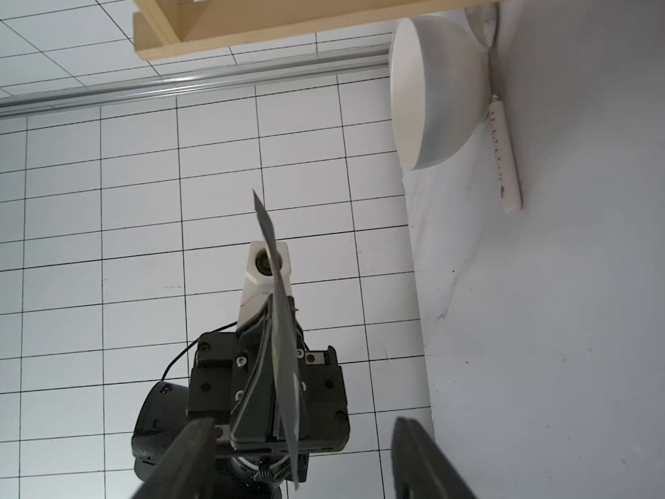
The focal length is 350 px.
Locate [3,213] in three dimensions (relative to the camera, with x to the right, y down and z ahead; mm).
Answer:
(-695, -70, 684)

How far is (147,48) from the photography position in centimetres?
16.1

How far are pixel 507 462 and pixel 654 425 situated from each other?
19.7cm

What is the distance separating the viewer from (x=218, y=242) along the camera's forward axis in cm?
68.2

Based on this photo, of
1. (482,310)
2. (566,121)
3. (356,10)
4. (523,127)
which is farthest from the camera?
(482,310)

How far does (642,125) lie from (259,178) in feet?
1.988

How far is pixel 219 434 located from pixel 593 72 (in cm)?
26.6

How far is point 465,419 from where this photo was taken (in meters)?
0.453

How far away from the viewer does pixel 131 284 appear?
673 mm

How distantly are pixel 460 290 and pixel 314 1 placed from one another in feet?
1.124

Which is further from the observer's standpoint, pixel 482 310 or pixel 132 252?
pixel 132 252

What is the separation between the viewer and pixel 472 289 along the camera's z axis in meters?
0.391

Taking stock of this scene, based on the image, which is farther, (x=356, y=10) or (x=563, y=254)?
(x=563, y=254)

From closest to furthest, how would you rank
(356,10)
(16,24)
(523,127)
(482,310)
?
(356,10)
(523,127)
(482,310)
(16,24)

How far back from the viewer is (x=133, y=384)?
65.3 centimetres

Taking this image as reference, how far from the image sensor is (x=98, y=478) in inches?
25.10

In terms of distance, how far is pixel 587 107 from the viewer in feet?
0.661

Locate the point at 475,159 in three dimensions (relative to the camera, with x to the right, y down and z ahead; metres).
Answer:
(0.136, -0.081, 0.350)

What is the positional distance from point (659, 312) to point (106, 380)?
2.582 ft

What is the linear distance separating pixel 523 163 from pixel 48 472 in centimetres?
89.5

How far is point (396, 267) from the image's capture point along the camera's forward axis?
2.241ft

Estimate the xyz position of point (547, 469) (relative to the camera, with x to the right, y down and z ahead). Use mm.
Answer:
(158, 152, 282)
